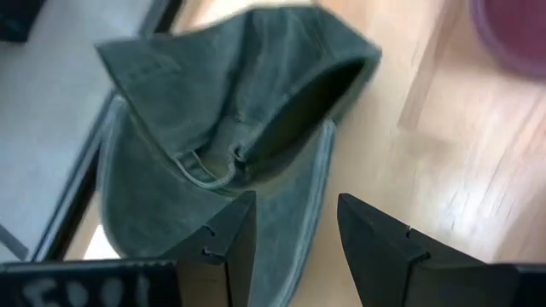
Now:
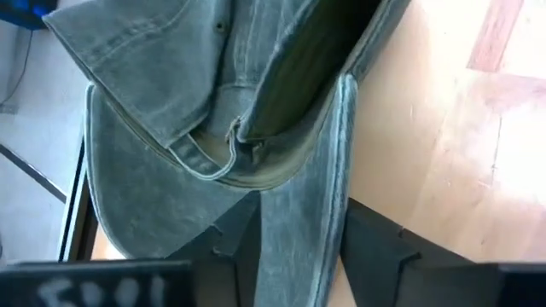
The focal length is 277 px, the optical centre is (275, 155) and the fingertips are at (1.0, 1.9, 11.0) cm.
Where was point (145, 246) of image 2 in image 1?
[137, 243]
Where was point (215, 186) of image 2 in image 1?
[210, 195]
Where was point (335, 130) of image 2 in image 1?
[321, 153]
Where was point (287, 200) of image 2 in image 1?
[275, 205]
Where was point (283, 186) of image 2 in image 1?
[272, 194]
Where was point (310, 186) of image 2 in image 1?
[296, 193]
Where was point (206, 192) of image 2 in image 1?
[201, 200]
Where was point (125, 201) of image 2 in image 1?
[129, 201]
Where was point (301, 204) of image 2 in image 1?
[287, 207]
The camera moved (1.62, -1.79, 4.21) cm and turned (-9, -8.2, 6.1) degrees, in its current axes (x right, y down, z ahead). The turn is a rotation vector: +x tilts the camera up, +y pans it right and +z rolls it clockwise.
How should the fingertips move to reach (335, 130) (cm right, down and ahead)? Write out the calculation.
Match in image 1: (321, 153)
Lens distortion: small
Corrected for the turn = (321, 153) rotated by (9, 8.2, -6.1) degrees = (361, 101)
Disparity in y = 101 - 130 = -29 px
Pixels from centre = 101 - 155 = -54 px
Depth = (focal length * move down - pixels from centre * move ahead) / disparity = (277 * (-1.79) - (-54) * 4.21) / (-29) = (-495.83 - (-227.34)) / (-29) = -268.49 / (-29) = 9.3 cm
Right of the camera = (x - centre x) * depth / focal length = (335 - 275) * 9.3 / 277 = 2.0 cm
Down from the camera = (y - centre y) * depth / focal length = (130 - 155) * 9.3 / 277 = -0.8 cm
Offset = (right, down, depth) - fingertips = (2.0, -0.8, 9.3) - (1.0, 1.9, 11.0) = (1.0, -2.7, -1.7) cm
Between the fingers? no
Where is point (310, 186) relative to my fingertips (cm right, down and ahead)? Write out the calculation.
Match in image 1: (296, 193)
Lens distortion: small
Corrected for the turn = (296, 193) rotated by (9, 8.2, -6.1) degrees = (338, 145)
Disparity in y = 145 - 186 = -41 px
Pixels from centre = 145 - 155 = -10 px
Depth = (focal length * move down - pixels from centre * move ahead) / disparity = (277 * (-1.79) - (-10) * 4.21) / (-41) = (-495.83 - (-42.1)) / (-41) = -453.73 / (-41) = 11.1 cm
Right of the camera = (x - centre x) * depth / focal length = (310 - 275) * 11.1 / 277 = 1.4 cm
Down from the camera = (y - centre y) * depth / focal length = (186 - 155) * 11.1 / 277 = 1.2 cm
Offset = (right, down, depth) - fingertips = (1.4, 1.2, 11.1) - (1.0, 1.9, 11.0) = (0.4, -0.7, 0.1) cm
Between the fingers? yes
